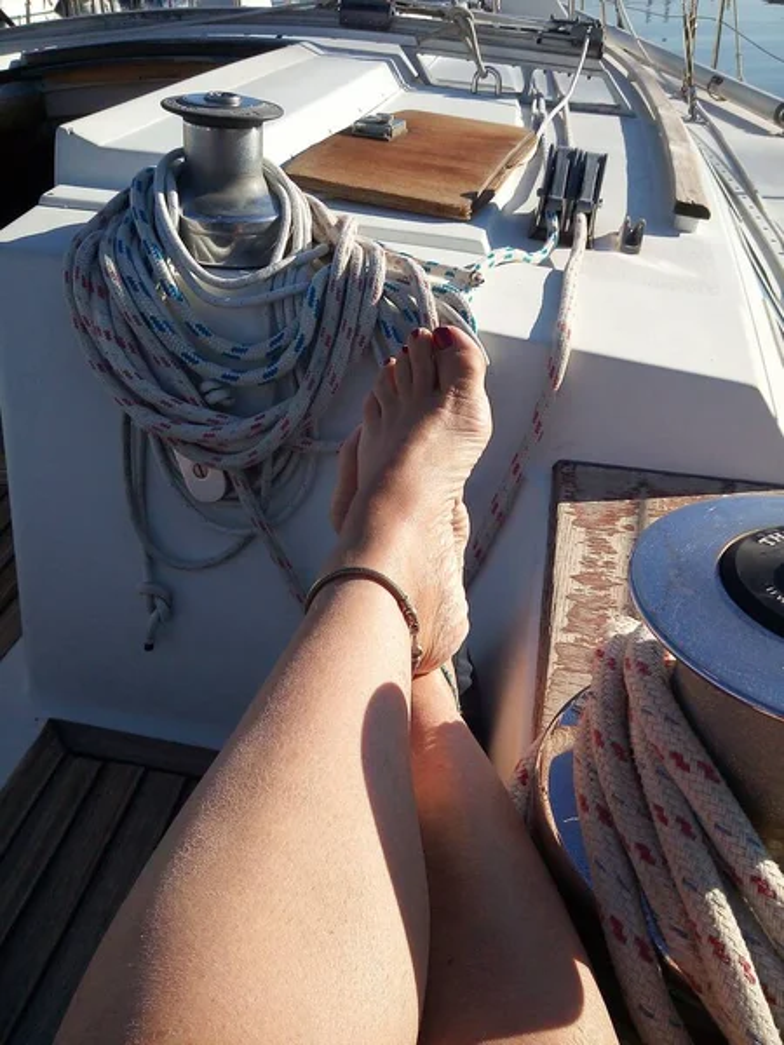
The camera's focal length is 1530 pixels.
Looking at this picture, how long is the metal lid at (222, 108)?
0.4 ft.
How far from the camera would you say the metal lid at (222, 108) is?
5.4 ft.
